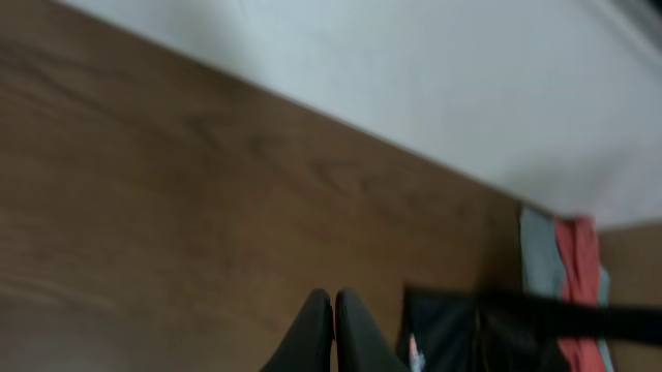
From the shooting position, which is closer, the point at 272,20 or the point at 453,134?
the point at 272,20

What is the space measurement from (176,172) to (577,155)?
0.682 meters

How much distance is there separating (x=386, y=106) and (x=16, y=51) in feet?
1.594

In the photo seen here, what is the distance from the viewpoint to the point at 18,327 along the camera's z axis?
12.83 inches

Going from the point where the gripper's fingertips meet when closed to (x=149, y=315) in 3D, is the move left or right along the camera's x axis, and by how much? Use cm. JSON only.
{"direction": "left", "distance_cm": 20.9}

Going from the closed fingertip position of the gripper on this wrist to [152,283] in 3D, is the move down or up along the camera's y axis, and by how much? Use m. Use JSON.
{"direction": "down", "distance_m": 0.080}

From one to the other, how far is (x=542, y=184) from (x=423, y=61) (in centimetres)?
48.3

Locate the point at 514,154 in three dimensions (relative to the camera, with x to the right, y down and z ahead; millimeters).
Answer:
(346, -62, 638)

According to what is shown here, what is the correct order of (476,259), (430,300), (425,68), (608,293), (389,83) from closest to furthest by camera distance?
(425,68) → (389,83) → (430,300) → (476,259) → (608,293)

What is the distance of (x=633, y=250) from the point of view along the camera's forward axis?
2.767 ft

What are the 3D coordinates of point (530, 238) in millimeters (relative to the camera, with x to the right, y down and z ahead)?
(455, 119, 772)

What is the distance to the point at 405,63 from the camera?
0.455 meters

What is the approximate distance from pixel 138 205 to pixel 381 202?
374 millimetres

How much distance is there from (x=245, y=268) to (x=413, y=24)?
1.220ft

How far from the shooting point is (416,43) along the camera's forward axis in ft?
1.385

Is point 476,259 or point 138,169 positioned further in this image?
point 476,259

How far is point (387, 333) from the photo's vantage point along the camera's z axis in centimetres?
52.9

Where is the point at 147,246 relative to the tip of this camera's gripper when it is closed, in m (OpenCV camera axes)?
(-0.221, 0.038, 0.304)

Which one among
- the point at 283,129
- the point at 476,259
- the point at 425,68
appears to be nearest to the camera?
the point at 425,68

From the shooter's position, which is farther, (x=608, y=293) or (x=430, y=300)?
(x=608, y=293)

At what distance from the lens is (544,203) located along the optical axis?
2.727ft

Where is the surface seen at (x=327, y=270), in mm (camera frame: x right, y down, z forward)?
(-9, 126, 508)

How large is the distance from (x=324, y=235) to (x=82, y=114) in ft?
1.162

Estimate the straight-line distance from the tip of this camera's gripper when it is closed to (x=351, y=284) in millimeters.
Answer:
442

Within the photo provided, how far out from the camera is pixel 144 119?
1.437 ft

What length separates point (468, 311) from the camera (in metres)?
0.621

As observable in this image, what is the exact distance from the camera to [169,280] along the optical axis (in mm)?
401
